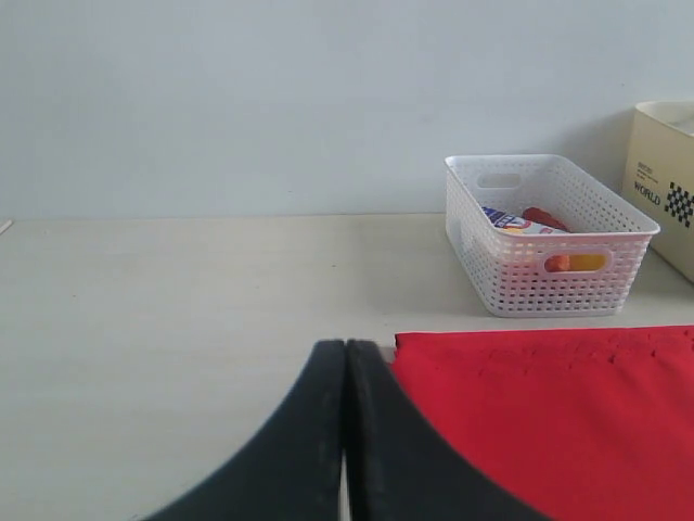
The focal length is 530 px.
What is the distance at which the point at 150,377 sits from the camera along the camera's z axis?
16.33 inches

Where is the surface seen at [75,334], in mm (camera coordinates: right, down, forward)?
(-231, 84, 461)

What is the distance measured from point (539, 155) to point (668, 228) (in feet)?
0.50

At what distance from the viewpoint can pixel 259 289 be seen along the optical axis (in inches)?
20.74

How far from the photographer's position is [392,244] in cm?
61.1

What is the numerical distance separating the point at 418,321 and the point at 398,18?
0.32 metres

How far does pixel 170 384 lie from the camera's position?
1.336 ft

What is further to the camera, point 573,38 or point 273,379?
point 573,38

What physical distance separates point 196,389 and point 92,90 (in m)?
0.37

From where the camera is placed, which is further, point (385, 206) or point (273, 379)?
point (385, 206)

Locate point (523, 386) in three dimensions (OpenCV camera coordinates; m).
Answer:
(0.131, 0.111, 0.396)

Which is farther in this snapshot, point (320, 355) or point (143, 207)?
point (143, 207)

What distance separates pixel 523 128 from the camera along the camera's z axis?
0.64 m

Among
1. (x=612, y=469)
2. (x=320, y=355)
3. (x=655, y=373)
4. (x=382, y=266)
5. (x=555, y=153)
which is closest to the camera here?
(x=320, y=355)

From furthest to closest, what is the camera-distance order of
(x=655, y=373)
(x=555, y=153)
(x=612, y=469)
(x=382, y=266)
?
(x=555, y=153)
(x=382, y=266)
(x=655, y=373)
(x=612, y=469)

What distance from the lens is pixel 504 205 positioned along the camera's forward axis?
0.65m

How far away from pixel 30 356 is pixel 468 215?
0.40m

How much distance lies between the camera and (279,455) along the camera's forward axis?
7.2 centimetres

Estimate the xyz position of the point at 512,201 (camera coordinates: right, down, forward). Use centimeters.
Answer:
(20.2, -4.3, 64.7)

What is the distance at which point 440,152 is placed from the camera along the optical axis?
64.8 centimetres

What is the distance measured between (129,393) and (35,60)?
388 mm

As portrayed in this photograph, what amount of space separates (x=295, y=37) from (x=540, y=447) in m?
0.45

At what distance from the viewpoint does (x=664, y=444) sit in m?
0.35
